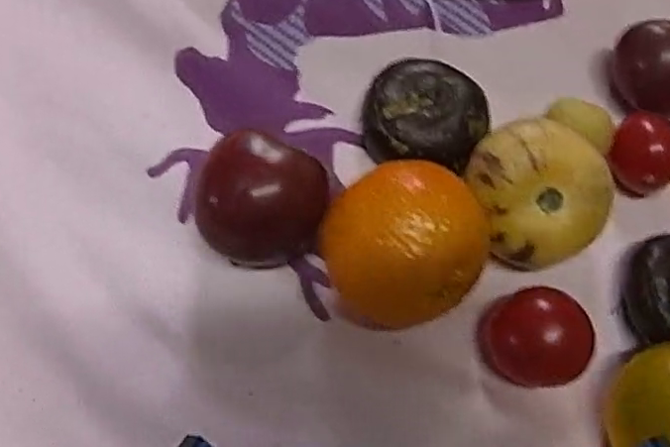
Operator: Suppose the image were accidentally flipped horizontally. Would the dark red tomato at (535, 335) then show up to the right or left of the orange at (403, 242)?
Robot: left
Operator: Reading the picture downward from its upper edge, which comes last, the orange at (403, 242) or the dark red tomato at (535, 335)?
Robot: the dark red tomato
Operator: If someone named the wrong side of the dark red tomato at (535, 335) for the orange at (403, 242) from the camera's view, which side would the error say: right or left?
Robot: right
